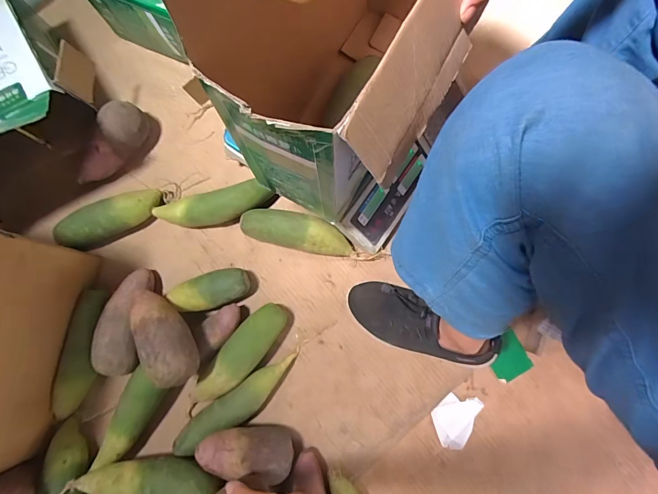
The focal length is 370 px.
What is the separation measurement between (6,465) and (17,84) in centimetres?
55.7

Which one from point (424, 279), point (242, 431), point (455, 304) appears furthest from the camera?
point (242, 431)

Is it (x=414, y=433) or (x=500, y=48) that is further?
(x=500, y=48)

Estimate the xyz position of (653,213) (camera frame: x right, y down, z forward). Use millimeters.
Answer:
(183, -19, 207)

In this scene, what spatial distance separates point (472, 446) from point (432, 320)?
0.25 m

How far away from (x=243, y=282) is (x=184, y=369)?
0.16 meters

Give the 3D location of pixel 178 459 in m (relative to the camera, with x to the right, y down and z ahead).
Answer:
(-0.222, 0.314, 0.543)

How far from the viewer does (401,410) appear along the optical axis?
1.933 ft

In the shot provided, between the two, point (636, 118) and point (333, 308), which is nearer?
point (636, 118)

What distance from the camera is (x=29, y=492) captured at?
1.669 ft

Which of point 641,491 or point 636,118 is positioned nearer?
point 636,118

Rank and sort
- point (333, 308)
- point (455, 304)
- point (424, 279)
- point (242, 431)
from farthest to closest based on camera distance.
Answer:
point (333, 308), point (242, 431), point (424, 279), point (455, 304)

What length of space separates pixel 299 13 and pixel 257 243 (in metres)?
0.36

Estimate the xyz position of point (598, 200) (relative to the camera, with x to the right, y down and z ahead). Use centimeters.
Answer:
(15.2, -2.6, 20.8)

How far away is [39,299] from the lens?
559 millimetres

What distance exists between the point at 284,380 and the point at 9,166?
0.62 meters

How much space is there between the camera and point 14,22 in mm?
573

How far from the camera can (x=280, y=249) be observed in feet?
2.14

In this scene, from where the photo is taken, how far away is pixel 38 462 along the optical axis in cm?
55.9

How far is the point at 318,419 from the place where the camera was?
1.952 ft

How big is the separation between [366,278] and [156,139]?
0.48m

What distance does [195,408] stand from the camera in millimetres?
597

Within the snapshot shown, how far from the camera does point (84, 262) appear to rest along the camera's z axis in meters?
0.60
